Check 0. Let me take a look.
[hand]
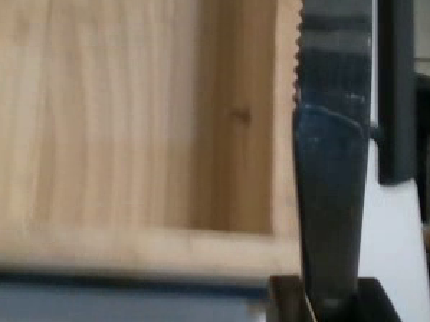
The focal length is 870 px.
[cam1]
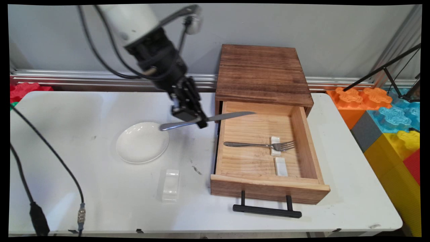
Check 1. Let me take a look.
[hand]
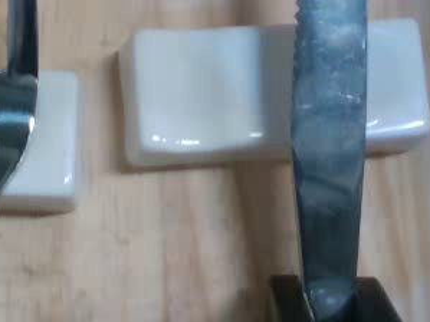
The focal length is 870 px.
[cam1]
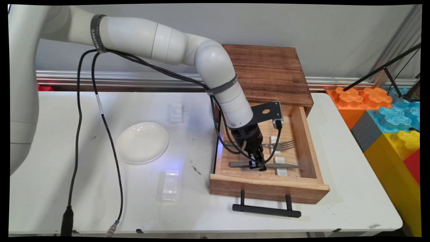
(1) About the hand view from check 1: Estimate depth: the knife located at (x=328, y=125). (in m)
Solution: Approx. 0.186 meters
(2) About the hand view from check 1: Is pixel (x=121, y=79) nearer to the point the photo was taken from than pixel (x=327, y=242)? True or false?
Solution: False
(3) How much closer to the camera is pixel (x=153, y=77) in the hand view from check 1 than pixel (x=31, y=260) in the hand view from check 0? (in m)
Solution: 0.160 meters
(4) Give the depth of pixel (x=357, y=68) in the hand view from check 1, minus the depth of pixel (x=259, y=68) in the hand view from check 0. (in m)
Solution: -0.252 meters
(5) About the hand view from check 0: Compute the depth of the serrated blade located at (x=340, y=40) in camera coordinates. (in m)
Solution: Approx. 0.175 meters
